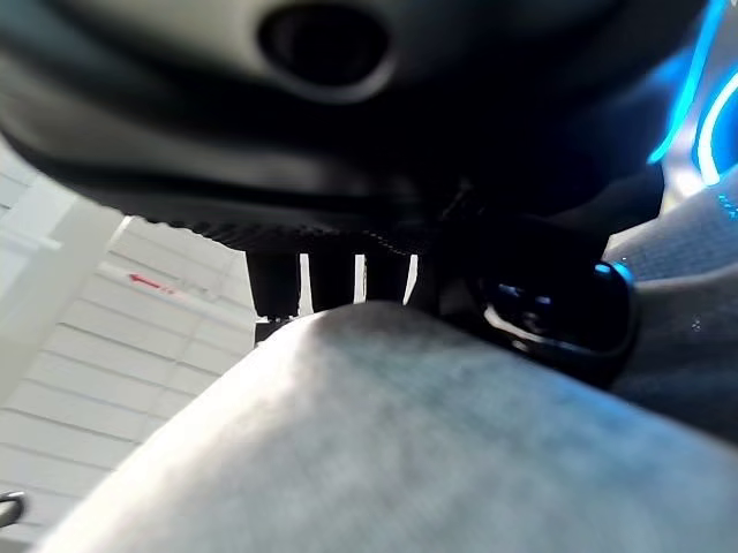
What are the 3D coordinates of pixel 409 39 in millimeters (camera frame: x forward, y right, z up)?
(42, 3, 30)

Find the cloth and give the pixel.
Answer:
(462, 449)

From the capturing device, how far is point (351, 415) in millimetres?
62

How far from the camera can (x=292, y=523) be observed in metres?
0.051

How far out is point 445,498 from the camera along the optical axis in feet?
0.169

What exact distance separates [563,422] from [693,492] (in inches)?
0.69

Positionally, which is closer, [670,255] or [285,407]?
[285,407]

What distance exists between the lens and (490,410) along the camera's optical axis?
6.0 centimetres

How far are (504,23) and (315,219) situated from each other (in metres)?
0.041

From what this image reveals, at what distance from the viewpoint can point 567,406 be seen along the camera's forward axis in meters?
0.059

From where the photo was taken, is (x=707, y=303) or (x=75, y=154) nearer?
(x=75, y=154)

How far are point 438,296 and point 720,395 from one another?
5.7 centimetres

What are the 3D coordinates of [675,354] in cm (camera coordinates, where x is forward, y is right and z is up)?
(7.0, 5.8, -1.3)

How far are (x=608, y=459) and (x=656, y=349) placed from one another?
0.103 feet

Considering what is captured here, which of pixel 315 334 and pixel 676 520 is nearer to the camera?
pixel 676 520

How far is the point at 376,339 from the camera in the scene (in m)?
0.075

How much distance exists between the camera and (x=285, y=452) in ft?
0.193

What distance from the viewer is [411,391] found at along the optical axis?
64 millimetres
